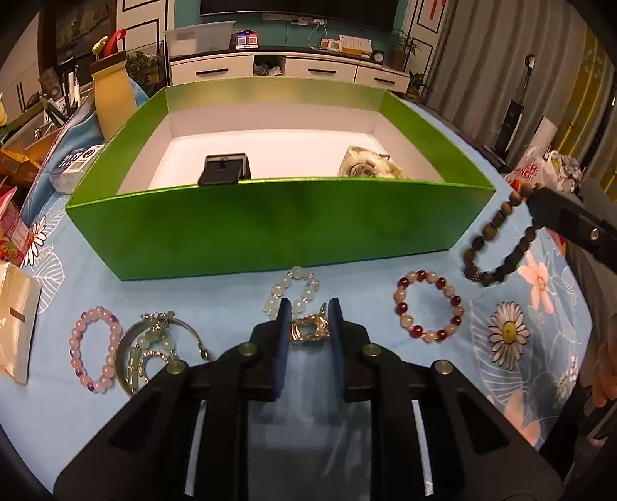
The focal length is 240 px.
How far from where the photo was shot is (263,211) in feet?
0.356

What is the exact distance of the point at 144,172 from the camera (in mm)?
172

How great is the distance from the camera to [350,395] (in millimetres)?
64

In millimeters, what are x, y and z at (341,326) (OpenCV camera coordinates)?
(14, 35, 94)

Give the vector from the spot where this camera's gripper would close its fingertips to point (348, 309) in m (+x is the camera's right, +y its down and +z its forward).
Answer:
(0.026, 0.006, 0.013)

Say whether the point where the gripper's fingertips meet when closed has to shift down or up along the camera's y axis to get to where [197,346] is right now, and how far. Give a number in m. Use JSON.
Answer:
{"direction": "down", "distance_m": 0.024}

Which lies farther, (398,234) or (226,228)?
(398,234)

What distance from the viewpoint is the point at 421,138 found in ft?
0.672

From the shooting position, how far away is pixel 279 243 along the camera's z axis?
13.1 centimetres

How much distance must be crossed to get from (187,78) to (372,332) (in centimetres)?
184.7

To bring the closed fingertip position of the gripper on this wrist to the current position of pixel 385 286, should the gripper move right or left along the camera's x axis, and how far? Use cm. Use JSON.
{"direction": "right", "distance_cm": 5.4}

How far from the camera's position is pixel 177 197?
8.9 centimetres

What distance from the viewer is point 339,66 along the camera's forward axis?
149.1 cm

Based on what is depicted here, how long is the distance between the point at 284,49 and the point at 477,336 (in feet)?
6.426

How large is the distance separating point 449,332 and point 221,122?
312mm

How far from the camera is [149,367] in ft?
0.329

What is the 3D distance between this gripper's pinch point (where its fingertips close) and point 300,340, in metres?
0.020

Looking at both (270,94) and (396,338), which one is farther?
(270,94)

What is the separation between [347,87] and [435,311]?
25.9 cm

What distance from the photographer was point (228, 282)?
144mm

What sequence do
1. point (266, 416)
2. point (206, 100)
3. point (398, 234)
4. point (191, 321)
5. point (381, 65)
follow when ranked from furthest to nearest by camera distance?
point (381, 65), point (206, 100), point (398, 234), point (191, 321), point (266, 416)

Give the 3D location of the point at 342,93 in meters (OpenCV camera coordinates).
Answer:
(0.042, -0.184, 0.245)

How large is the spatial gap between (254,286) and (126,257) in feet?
0.278

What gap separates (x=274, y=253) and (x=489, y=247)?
0.737ft

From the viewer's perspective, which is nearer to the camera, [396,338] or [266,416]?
[266,416]

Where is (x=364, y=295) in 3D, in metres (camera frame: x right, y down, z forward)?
(0.037, 0.034, 0.151)

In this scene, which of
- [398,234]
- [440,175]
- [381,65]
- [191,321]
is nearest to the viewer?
[191,321]
